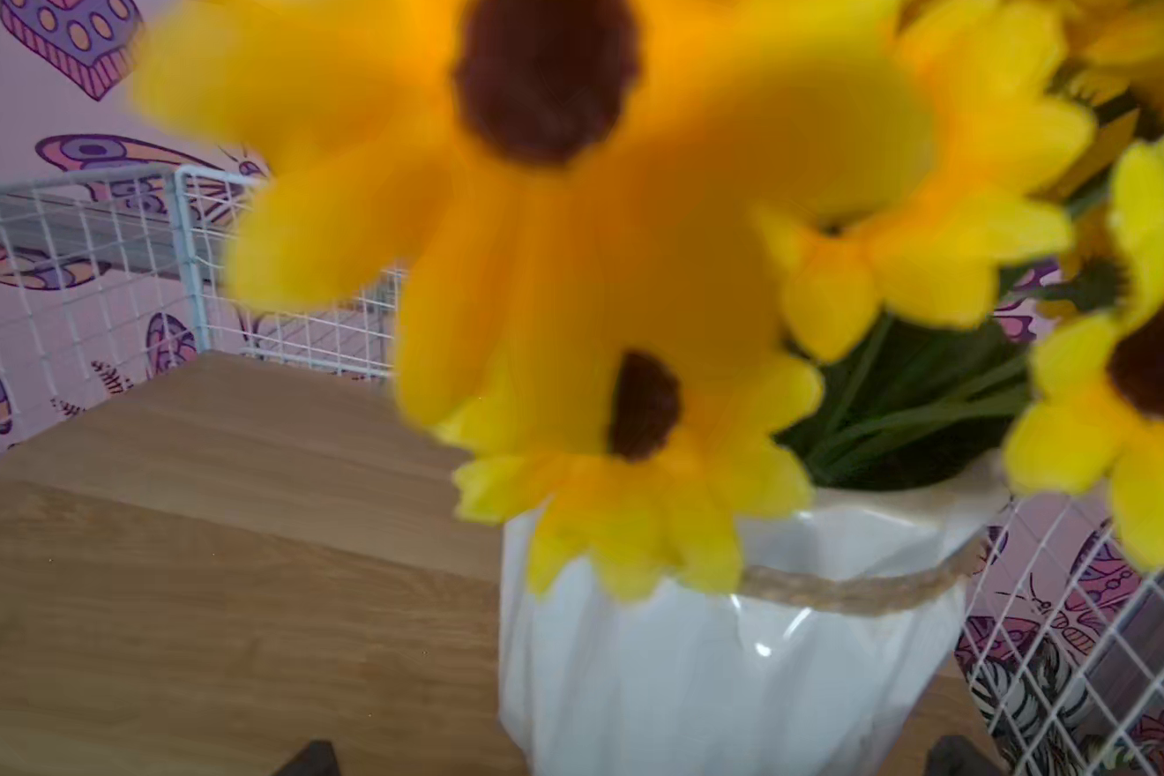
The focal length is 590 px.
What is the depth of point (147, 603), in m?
0.141
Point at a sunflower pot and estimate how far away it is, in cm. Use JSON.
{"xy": [704, 719], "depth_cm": 9.1}
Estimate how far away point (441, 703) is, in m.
0.133
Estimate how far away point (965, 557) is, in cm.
9.3
